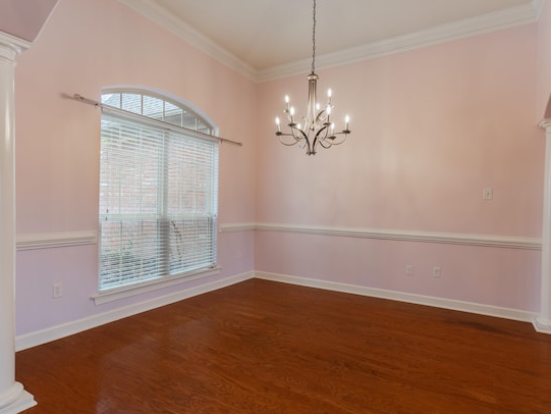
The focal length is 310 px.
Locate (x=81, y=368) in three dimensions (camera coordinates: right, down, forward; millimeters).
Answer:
(-1409, 1181, 2293)

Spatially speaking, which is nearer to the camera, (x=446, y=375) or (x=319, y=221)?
(x=446, y=375)

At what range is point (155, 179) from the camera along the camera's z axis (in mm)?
3615

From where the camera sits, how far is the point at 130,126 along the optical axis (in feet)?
11.0

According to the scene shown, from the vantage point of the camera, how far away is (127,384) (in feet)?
6.88

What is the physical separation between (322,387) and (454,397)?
853mm

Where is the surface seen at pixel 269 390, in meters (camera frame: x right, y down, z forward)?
(-0.04, 1.21, 2.02)

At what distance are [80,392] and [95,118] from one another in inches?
90.6

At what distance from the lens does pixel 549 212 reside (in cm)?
294

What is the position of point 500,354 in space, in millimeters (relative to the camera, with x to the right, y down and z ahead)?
(1882, 1230, 2449)

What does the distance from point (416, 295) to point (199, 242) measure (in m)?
2.92

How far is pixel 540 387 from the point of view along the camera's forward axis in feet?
6.50

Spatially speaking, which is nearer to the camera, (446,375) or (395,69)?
(446,375)

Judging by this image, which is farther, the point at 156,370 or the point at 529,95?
the point at 529,95

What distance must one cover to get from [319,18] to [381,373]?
11.9 ft

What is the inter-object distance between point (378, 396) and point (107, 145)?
10.6ft

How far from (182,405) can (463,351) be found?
2269 mm

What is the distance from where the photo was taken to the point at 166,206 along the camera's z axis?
376 cm

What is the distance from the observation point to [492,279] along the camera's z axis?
335 centimetres

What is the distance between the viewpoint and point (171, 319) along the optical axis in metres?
3.26

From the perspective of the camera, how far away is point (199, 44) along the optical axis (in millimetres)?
4028

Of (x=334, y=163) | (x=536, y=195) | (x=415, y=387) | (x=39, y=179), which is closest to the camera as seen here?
(x=415, y=387)

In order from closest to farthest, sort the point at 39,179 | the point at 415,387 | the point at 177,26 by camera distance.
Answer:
the point at 415,387 → the point at 39,179 → the point at 177,26
